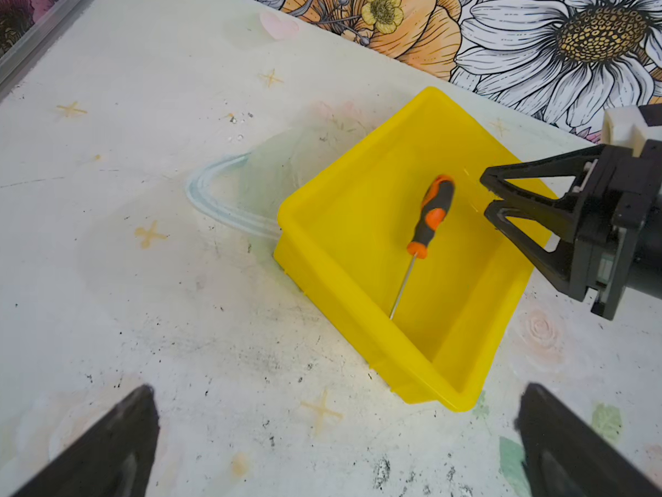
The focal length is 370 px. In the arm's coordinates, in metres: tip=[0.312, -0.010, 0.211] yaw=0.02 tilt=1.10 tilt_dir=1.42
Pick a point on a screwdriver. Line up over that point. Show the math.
Screwdriver: at (436, 204)
Going straight down, the gripper lands at: (245, 451)
Offset right in the image ≈ 0.150 m
Offset up in the image ≈ 0.185 m
Image right, in the arm's axes = (cos(yaw), sin(yaw)) = (cos(0.02), sin(0.02)) = (1.000, 0.020)
Image up, in the arm's axes = (-sin(yaw), cos(yaw)) = (-0.020, 1.000)
Move = offset right * image right + offset up * image up = 0.150 * (1.000, 0.020) + 0.185 * (-0.020, 1.000) = (0.146, 0.188) m
Goal = tip + move = (0.312, -0.010) + (0.146, 0.188) = (0.458, 0.178) m
Distance to move = sqrt(0.146^2 + 0.188^2) = 0.238 m
Lined up already (within 0.02 m)? 0.238 >= 0.02, so no
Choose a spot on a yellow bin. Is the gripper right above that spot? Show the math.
Yellow bin: at (348, 218)
Going straight down, the gripper lands at: (245, 451)
Offset right in the image ≈ 0.076 m
Offset up in the image ≈ 0.182 m
Image right, in the arm's axes = (cos(yaw), sin(yaw)) = (cos(0.02), sin(0.02)) = (1.000, 0.020)
Image up, in the arm's axes = (-sin(yaw), cos(yaw)) = (-0.020, 1.000)
Move = offset right * image right + offset up * image up = 0.076 * (1.000, 0.020) + 0.182 * (-0.020, 1.000) = (0.072, 0.184) m
Goal = tip + move = (0.312, -0.010) + (0.072, 0.184) = (0.384, 0.174) m
Distance to move = sqrt(0.072^2 + 0.184^2) = 0.198 m
Lined up (within 0.02 m)? 0.198 >= 0.02, so no
